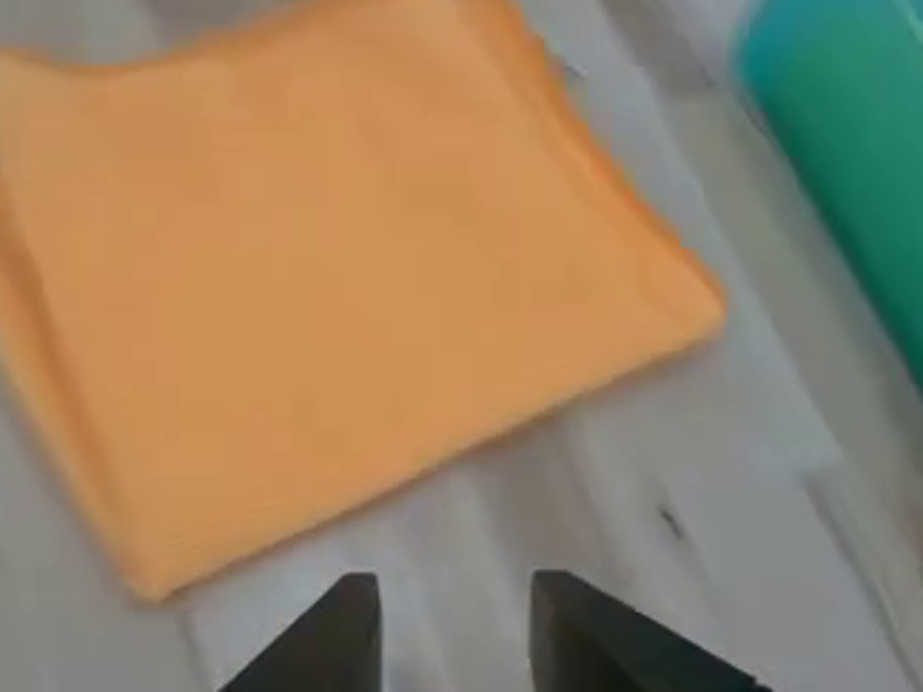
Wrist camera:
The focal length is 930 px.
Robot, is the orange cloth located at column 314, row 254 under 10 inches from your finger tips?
Yes.
